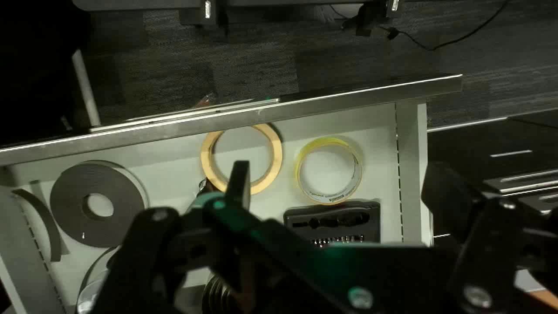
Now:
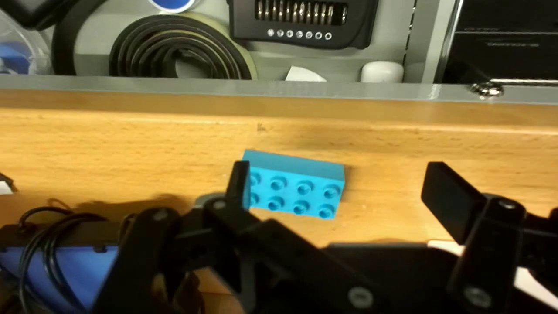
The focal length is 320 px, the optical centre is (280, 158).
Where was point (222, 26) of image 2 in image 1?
hidden
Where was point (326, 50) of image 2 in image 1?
hidden
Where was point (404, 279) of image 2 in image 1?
on the gripper
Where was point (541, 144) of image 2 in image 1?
out of view
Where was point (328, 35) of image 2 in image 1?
hidden
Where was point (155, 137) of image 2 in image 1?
out of view
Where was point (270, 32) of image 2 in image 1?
hidden
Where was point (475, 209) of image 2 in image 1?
on the gripper
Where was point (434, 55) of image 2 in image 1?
hidden
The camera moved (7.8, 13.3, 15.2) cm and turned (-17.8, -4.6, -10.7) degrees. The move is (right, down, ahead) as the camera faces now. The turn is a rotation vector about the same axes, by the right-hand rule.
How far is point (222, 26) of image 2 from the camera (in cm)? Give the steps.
In image 1: hidden, so can't triangulate
Depth by eye ≈ 31.3 cm
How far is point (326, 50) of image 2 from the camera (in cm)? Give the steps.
In image 1: hidden, so can't triangulate
Depth by eye ≈ 32.9 cm
